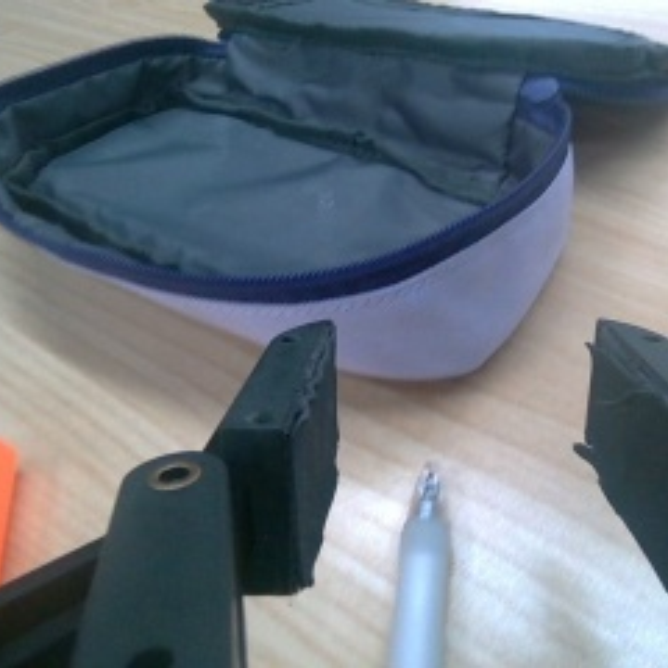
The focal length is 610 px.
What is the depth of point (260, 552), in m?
0.07
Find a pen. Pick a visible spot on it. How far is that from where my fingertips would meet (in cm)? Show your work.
Where the fingertips would meet: pixel (461, 368), depth: about 11.2 cm
Pen: pixel (421, 585), depth: about 13.0 cm
Ahead = object depth - fingertip depth = 13.0 - 11.2 = 1.8 cm
Right of the fingertips: about -0.7 cm
Down from the fingertips: about 4.8 cm
Straight-line distance = sqrt(ahead^2 + right^2 + down^2) = sqrt(1.8^2 + (-0.7)^2 + 4.8^2) = 5.2 cm
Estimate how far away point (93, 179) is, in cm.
24.1
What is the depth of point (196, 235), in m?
0.21
